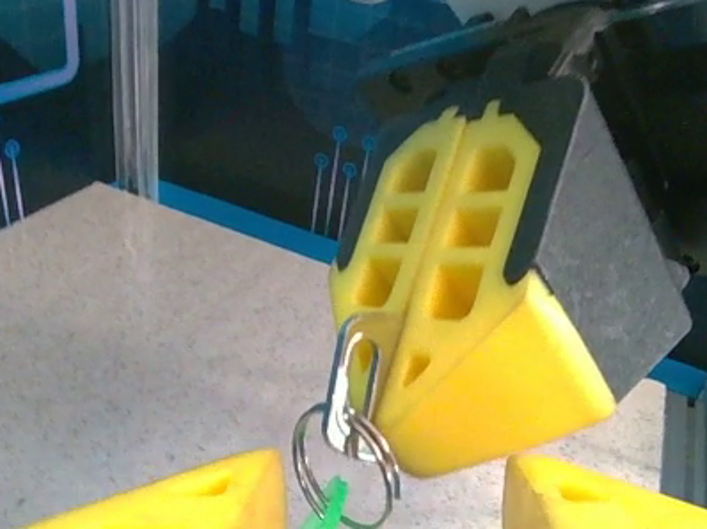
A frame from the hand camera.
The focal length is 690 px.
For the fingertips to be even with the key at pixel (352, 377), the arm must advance 29 mm.
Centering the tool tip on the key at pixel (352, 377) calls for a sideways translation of 7 mm left.
